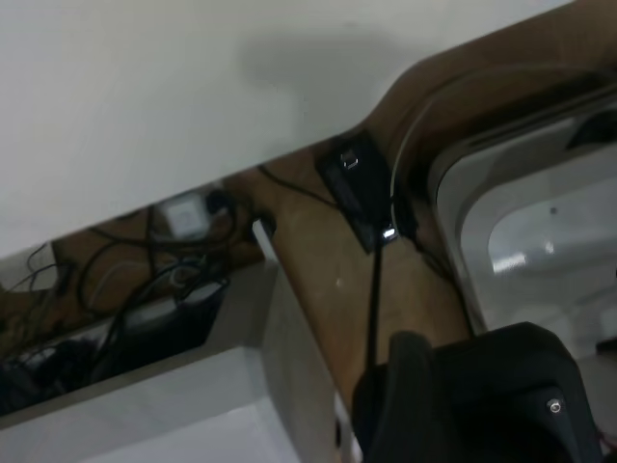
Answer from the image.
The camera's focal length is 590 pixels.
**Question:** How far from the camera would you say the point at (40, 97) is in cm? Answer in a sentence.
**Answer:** From the lens, the point at (40, 97) is about 38.4 cm away.

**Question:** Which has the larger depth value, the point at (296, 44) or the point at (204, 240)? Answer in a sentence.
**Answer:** Between the point at (296, 44) and the point at (204, 240), the more distant from the lens is the point at (204, 240).

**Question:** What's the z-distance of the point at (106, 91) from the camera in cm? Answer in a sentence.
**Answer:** Looking through the camera, the point at (106, 91) is about 38.2 cm away.

